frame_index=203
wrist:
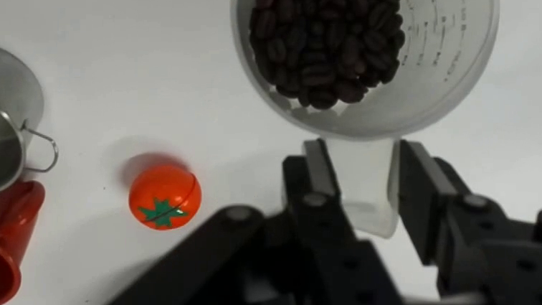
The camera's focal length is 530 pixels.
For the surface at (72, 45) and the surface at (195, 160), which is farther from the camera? surface at (195, 160)
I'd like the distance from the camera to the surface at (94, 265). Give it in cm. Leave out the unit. 52.6
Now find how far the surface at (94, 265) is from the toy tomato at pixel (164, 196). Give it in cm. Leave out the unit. 14.2
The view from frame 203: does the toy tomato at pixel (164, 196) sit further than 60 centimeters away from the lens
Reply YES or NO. NO
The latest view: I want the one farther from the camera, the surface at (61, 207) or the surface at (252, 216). surface at (61, 207)
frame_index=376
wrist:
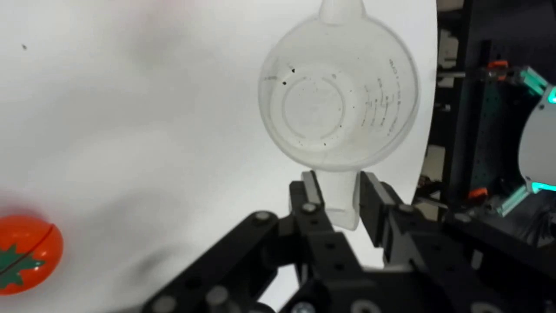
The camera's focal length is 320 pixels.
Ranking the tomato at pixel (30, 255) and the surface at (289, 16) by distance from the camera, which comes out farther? surface at (289, 16)
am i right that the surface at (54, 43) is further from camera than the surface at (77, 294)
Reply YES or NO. NO
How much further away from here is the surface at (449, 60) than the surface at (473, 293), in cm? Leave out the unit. 44.7
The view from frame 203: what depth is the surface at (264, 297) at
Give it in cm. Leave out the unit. 12.4
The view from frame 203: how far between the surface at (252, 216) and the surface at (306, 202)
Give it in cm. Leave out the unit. 1.5
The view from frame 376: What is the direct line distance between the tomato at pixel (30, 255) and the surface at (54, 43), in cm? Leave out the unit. 16.9
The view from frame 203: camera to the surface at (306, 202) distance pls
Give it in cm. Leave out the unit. 12.8
